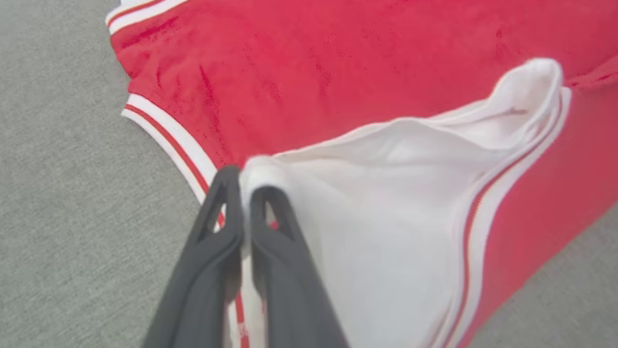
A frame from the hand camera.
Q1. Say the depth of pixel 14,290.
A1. 195 millimeters.

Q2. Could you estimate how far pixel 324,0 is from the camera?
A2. 263 millimeters.

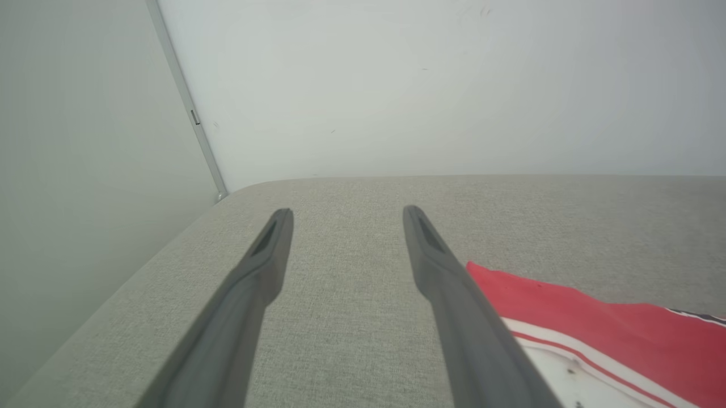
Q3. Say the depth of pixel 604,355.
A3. 174 millimeters.

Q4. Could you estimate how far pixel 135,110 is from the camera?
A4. 541 millimeters.

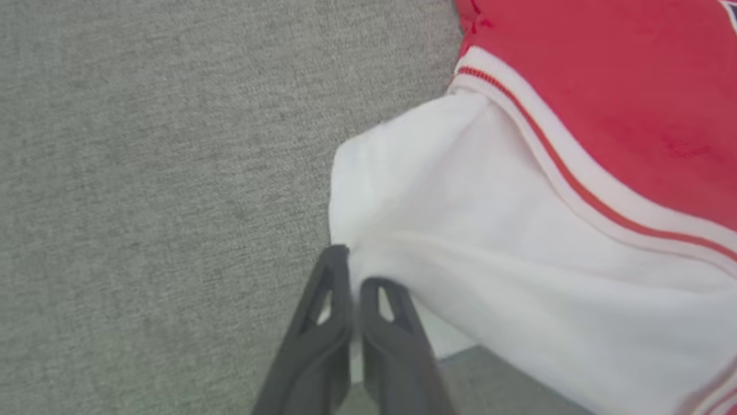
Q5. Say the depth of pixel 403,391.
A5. 68 millimeters.

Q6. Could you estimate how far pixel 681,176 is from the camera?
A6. 147 millimeters.

